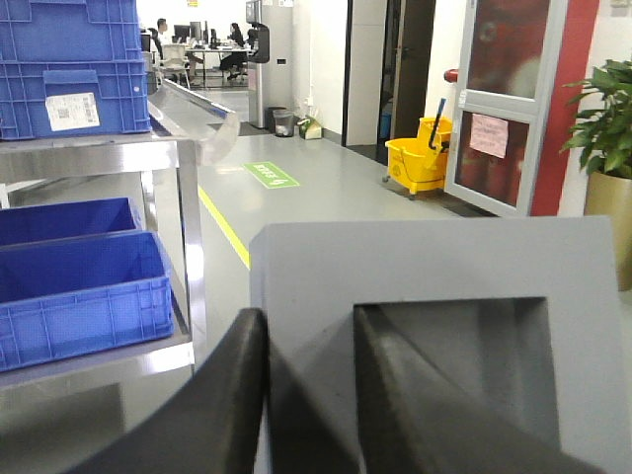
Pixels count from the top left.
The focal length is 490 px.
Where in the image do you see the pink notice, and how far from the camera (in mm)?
(489, 134), 2876 mm

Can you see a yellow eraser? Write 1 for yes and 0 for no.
0

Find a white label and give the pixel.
(72, 111)

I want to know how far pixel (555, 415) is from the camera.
117 mm.

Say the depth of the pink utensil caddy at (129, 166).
There isn't a pink utensil caddy in this view.

